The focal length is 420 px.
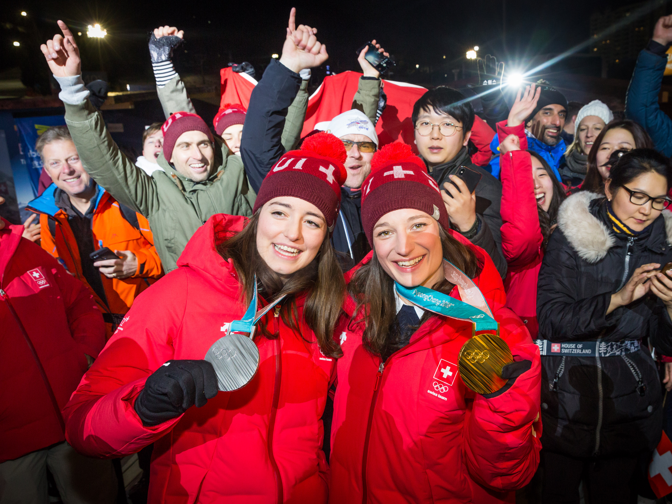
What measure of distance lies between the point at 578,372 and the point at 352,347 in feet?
4.30

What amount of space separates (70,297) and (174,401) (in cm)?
193

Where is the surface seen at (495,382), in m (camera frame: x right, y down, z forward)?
(0.48, 0.40, 1.28)

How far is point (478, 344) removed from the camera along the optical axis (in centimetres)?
129

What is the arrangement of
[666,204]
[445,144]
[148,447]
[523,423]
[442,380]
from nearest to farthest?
1. [523,423]
2. [442,380]
3. [666,204]
4. [445,144]
5. [148,447]

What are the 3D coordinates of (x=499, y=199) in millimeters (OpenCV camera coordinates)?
(1048, -338, 2714)

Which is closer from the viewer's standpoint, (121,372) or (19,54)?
(121,372)

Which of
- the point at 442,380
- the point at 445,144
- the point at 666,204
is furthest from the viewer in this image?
the point at 445,144

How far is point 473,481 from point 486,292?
0.73m

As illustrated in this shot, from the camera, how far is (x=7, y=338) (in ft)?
7.48

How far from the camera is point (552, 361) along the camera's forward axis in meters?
2.33

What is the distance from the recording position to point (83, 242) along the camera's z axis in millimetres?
3410

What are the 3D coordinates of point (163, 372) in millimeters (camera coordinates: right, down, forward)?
(-498, 349, 1226)

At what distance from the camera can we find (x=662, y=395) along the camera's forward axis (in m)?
2.99

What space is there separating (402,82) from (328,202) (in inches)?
181

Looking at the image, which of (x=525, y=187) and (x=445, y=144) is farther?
(x=445, y=144)

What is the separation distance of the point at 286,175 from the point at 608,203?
1.82 metres

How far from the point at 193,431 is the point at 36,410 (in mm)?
1370

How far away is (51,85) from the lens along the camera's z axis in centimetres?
889

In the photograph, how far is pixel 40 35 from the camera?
10.0 meters

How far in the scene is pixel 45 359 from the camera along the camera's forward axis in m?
2.39

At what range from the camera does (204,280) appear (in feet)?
5.50

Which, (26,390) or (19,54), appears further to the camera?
(19,54)
